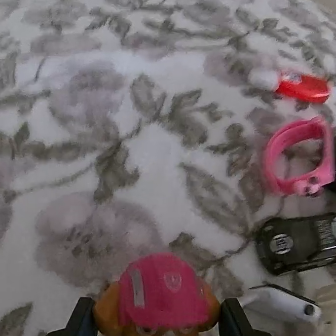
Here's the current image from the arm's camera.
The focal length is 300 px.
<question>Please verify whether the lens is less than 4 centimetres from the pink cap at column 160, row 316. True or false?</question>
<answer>false</answer>
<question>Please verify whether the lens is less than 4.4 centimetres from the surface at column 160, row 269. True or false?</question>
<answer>false</answer>
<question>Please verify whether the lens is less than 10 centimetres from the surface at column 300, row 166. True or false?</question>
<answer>false</answer>
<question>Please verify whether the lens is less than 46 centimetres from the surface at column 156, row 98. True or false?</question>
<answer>true</answer>
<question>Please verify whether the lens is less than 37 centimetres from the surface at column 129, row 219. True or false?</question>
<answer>true</answer>
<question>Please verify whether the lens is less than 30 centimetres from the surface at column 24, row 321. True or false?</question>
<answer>true</answer>
